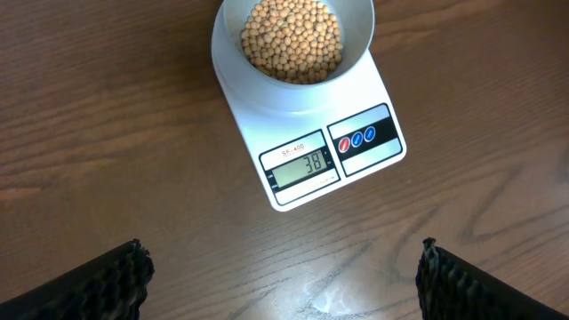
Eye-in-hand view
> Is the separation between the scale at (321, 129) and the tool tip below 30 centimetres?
Yes
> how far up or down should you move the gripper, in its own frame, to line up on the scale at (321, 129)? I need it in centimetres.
For the arm to point straight at the scale at (321, 129), its up/down shift in the end effector's frame is 2.6 centimetres down.
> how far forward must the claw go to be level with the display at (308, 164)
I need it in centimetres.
The display at (308, 164) is 18.4 centimetres ahead.
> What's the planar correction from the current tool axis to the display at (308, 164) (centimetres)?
It's 2.2 centimetres to the right and 5.7 centimetres down in the gripper's frame.
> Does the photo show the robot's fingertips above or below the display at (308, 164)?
In the photo, the robot's fingertips are below the display at (308, 164).
